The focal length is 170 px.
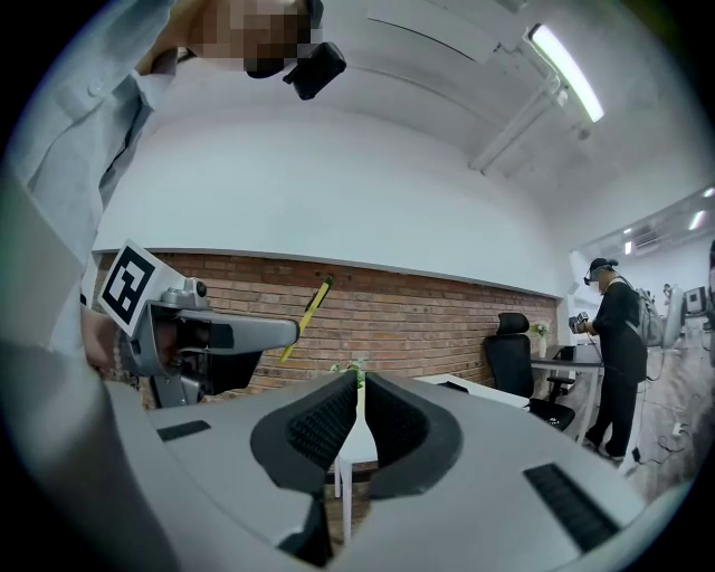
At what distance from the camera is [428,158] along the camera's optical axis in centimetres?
141.5

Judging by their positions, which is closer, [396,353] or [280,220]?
[280,220]

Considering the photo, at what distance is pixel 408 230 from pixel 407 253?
177 mm

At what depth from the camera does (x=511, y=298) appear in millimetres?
1427

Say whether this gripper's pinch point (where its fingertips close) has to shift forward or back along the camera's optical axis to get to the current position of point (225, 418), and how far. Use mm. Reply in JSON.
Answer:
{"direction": "back", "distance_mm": 63}

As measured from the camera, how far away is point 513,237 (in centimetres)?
145.9

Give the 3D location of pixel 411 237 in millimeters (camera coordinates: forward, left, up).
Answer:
(1096, -345, 335)

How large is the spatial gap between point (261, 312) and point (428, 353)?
111.6cm

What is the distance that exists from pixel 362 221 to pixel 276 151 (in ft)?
3.03

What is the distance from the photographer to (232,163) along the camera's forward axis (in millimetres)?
920

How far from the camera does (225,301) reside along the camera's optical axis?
86.7 centimetres

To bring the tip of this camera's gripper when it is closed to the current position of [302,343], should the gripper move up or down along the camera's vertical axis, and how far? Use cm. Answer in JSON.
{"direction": "down", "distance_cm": 28.0}

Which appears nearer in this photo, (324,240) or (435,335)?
(324,240)

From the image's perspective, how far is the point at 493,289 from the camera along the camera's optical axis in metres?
1.37

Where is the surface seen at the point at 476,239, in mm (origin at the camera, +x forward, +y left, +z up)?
(1266, -1001, 407)

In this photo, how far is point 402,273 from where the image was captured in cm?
110.1

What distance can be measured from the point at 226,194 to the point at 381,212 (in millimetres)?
1068

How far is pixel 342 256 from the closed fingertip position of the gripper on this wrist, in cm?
87.6

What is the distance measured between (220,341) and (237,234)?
1.01 meters

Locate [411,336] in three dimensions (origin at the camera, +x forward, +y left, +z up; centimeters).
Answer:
(108.2, -34.1, -33.9)

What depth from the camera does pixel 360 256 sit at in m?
0.97

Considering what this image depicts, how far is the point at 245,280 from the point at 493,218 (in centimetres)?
227.0

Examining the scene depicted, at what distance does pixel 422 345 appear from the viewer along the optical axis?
1086 millimetres

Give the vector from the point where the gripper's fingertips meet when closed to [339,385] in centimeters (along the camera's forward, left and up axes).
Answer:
(-1.4, 0.6, -0.7)

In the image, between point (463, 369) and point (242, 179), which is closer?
point (242, 179)
